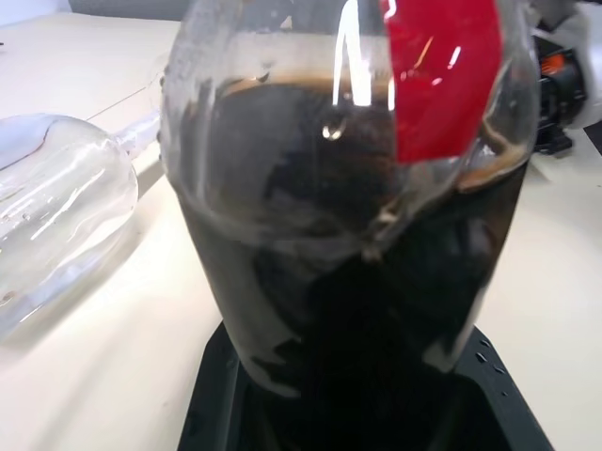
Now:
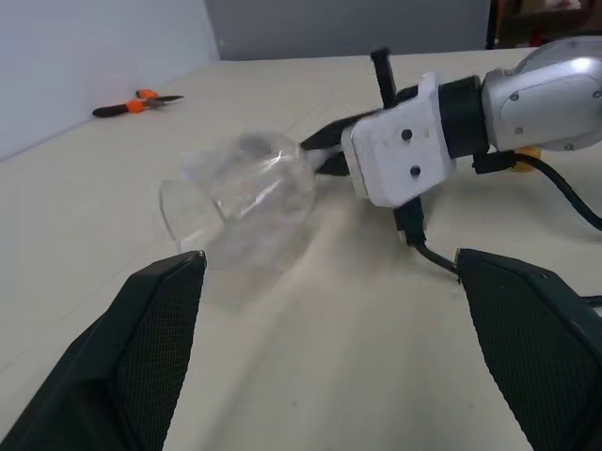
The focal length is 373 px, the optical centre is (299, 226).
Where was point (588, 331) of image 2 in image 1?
on the gripper
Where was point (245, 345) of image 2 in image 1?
out of view
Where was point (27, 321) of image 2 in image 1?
out of view
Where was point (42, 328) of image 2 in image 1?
out of view
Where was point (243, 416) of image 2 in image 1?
out of view
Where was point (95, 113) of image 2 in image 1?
out of view
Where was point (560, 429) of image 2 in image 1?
on the gripper
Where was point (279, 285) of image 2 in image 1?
[77, 303]
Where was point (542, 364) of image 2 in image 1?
on the gripper
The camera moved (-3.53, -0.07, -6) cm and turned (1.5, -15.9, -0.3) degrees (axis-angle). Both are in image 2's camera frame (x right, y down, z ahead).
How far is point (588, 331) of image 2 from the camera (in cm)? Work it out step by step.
In image 1: it moves with the camera, so can't triangulate
Estimated depth ~ 6.1 cm
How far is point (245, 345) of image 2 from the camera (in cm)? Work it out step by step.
In image 1: out of view, so can't triangulate
Estimated depth ~ 20.0 cm
